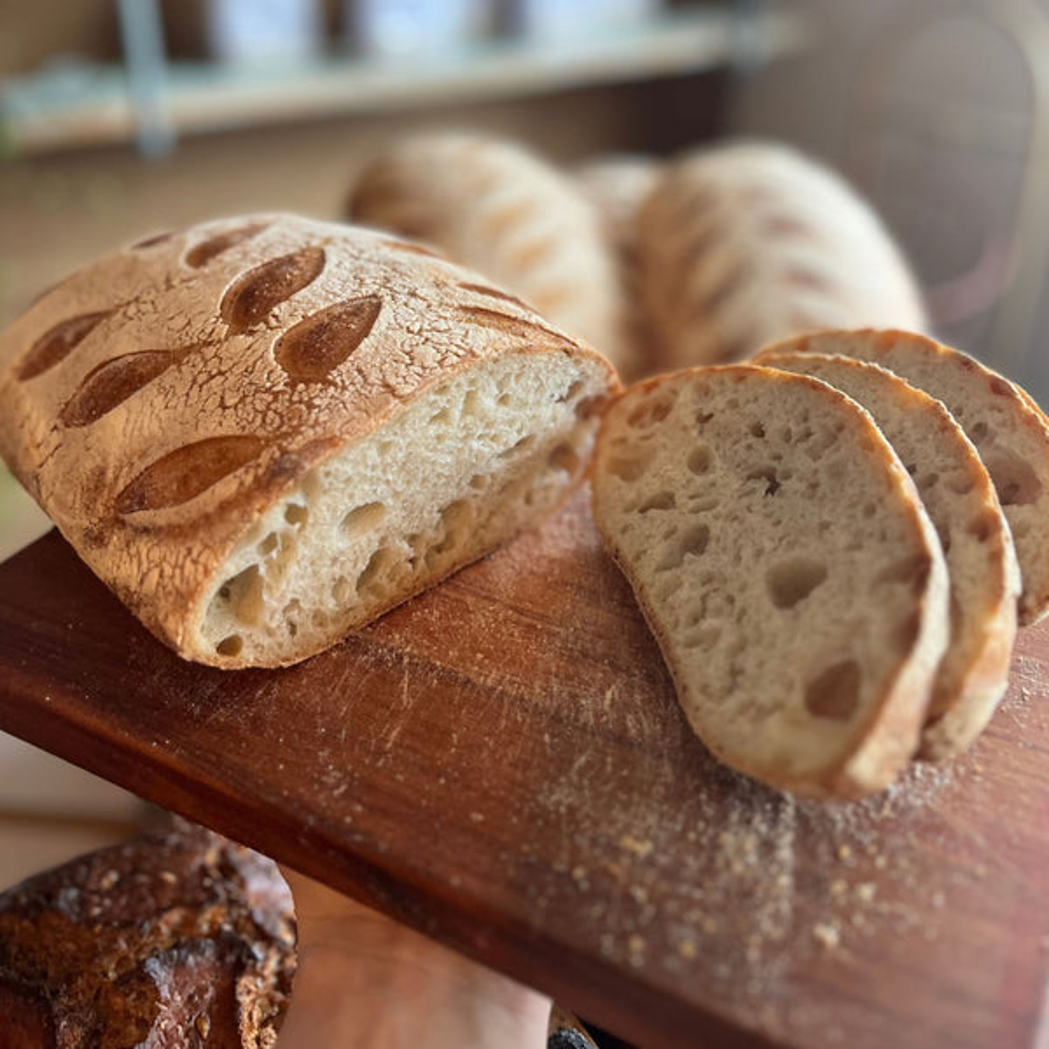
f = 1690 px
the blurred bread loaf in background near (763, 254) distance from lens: 759 millimeters
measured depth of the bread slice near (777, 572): 498 millimeters
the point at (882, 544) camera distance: 483 millimeters
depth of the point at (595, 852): 469 millimeters
